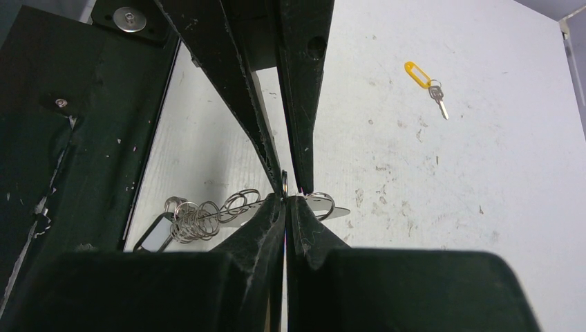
[request] The key near [425, 80] is fixed in place. Closer to the camera or farther from it: which way does the black-framed tag near [156, 234] have to go to reach it?
[reply] farther
[request] Is the hand placed to the left of the black-framed tag near [156, 234]? Reply YES or NO.
[reply] NO
[request] Is the tool center point of the end effector to the left of the key near [425, 80]? Reply YES or NO.
[reply] YES
[request] Which way, up or down in the image, would the black-framed tag near [156, 234] have to slide to end up at the key near [425, 80]?
[reply] up
